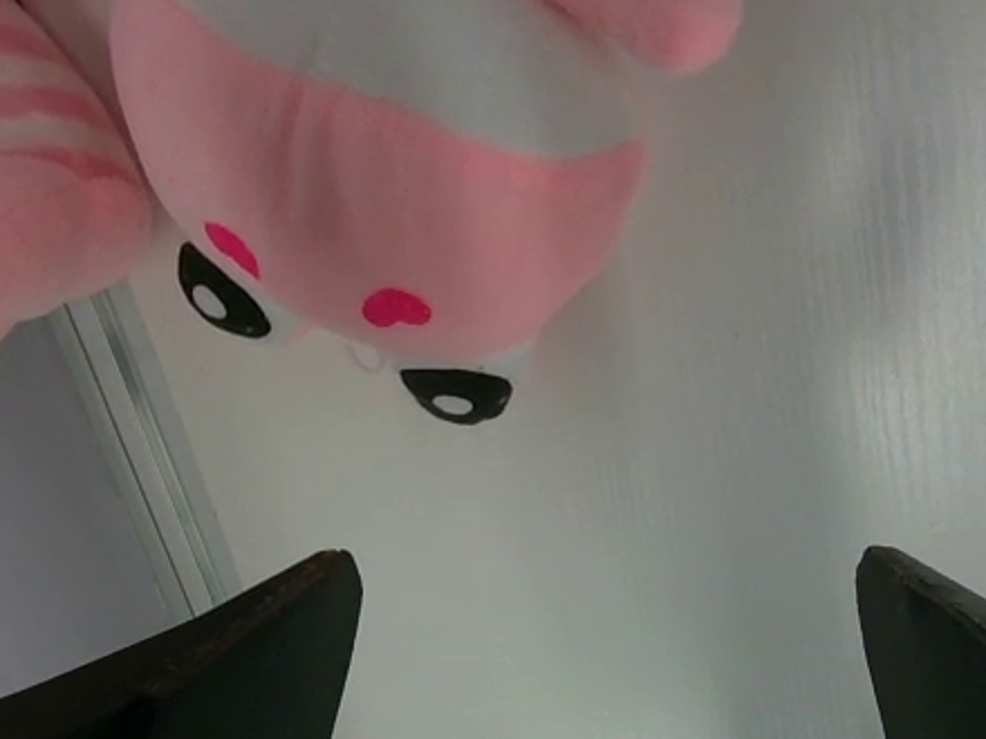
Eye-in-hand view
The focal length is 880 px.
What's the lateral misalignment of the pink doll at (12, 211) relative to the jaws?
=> 13.3 centimeters to the left.
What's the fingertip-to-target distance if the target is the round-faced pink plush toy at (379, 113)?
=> Around 9.1 centimeters.
